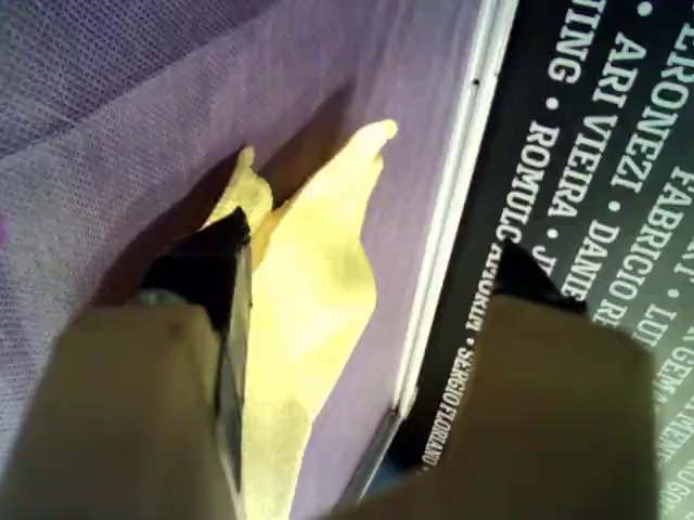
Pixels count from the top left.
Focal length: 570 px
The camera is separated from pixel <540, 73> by 51.4 cm.
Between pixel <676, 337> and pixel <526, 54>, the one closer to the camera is pixel <526, 54>.
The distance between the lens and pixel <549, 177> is 57.3 cm.
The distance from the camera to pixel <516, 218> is 62.0 cm.
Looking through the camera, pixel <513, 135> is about 56.4 cm away.
